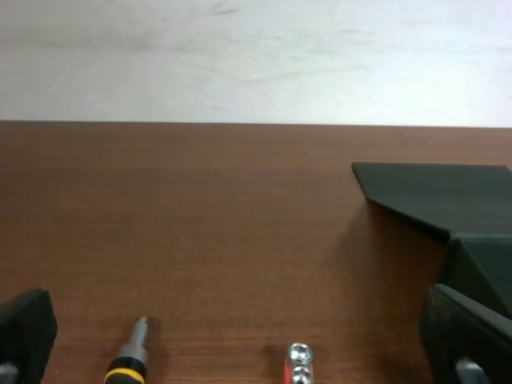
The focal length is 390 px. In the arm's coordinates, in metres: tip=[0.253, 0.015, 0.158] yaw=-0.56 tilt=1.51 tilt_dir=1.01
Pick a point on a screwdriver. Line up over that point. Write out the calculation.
Screwdriver: at (131, 365)
Going straight down, the gripper lands: below the image
Gap right in the image ≈ -0.065 m
Gap up in the image ≈ 0.082 m
Image right, in the arm's axes = (cos(yaw), sin(yaw)) = (cos(-0.56), sin(-0.56)) = (0.847, -0.531)
Image up, in the arm's axes = (-sin(yaw), cos(yaw)) = (0.531, 0.847)
Move = gap right * image right + gap up * image up = -0.065 * (0.847, -0.531) + 0.082 * (0.531, 0.847) = (-0.012, 0.104) m
Goal = tip + move = (0.253, 0.015) + (-0.012, 0.104) = (0.241, 0.119) m
Distance to move = sqrt((-0.012)^2 + 0.104^2) = 0.105 m
Already lined up (within 0.02 m)? 0.105 >= 0.02, so no
